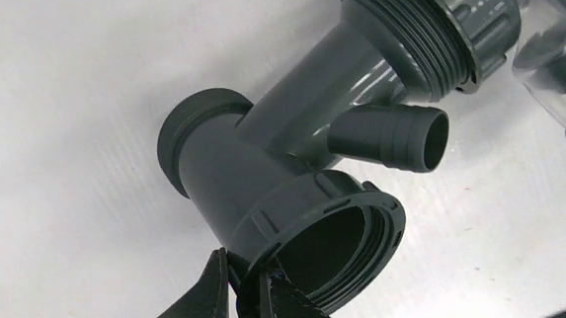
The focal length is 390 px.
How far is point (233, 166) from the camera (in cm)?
15.5
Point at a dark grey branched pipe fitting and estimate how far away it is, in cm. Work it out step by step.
Location: (420, 35)
Opposite edges: (218, 236), (520, 15)
Apparent span = sqrt((520 - 218)**2 + (236 - 15)**2) = 374 px
Physical span ~ 13.4 cm
Distance from the camera = focal length * physical span / apparent span = 390 * 13.4 / 374 = 14.0 cm
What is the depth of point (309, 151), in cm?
15.0
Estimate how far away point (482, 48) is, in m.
0.136
